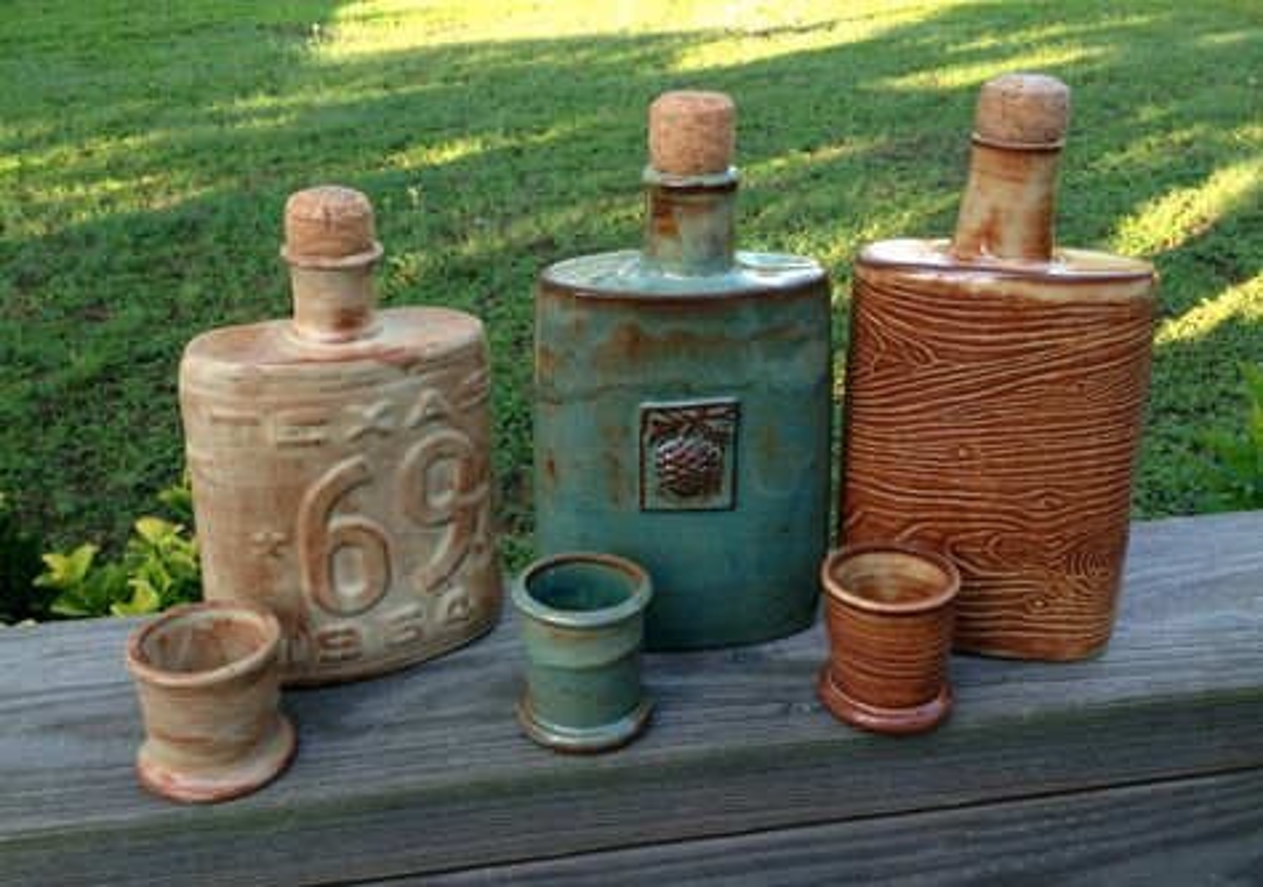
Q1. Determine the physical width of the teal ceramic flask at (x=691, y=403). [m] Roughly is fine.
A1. 0.10 meters

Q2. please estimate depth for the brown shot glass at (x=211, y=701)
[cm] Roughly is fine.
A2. 62 centimeters

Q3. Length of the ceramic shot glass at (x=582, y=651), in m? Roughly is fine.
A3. 0.06 meters

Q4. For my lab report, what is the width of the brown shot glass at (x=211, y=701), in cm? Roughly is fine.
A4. 4 centimeters

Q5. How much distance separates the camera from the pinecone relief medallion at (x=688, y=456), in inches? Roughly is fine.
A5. 26 inches

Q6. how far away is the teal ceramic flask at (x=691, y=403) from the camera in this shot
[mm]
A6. 666 millimeters

